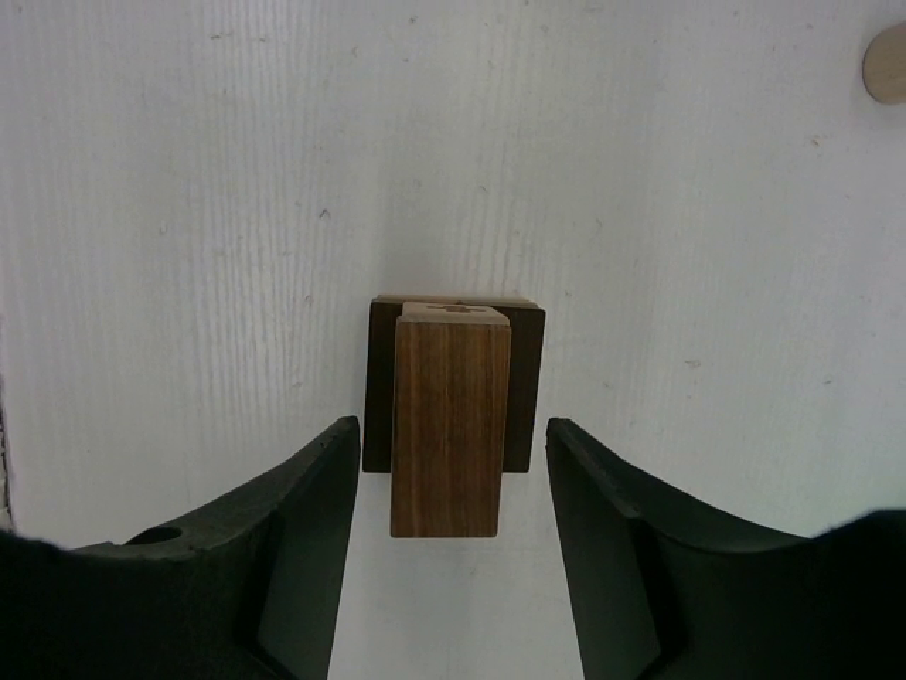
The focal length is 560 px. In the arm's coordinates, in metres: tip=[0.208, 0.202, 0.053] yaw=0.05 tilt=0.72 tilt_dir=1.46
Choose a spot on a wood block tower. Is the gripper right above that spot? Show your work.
Wood block tower: pixel (450, 425)
Going straight down, the gripper lands at: (459, 415)
Error right in the image ≈ -0.003 m
Error up in the image ≈ -0.002 m
Image right, in the arm's axes = (cos(yaw), sin(yaw)) = (cos(0.05), sin(0.05)) = (0.999, 0.050)
Image up, in the arm's axes = (-sin(yaw), cos(yaw)) = (-0.050, 0.999)
Move = error right * image right + error up * image up = -0.003 * (0.999, 0.050) + (-0.002) * (-0.050, 0.999) = (-0.003, -0.002) m
Target = tip + move = (0.208, 0.202) + (-0.003, -0.002) = (0.205, 0.200) m
Distance to move = sqrt((-0.003)^2 + (-0.002)^2) = 0.004 m
Lined up (within 0.02 m)? 0.004 < 0.02, so yes
